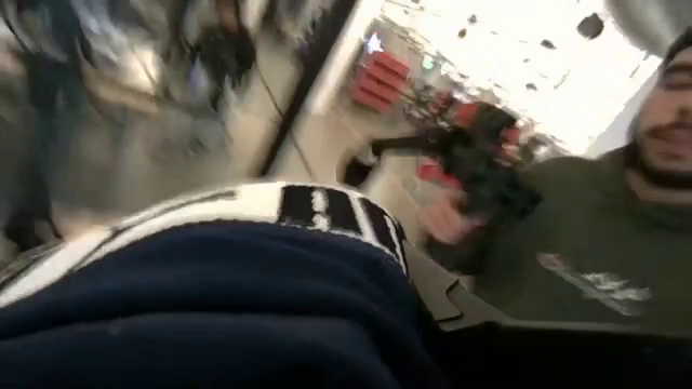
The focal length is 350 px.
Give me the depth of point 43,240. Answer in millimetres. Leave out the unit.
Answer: 642
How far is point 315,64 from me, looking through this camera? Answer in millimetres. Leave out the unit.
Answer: 598
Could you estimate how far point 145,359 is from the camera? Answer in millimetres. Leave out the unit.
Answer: 35
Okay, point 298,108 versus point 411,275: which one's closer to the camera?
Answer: point 411,275
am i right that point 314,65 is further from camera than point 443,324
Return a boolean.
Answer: true
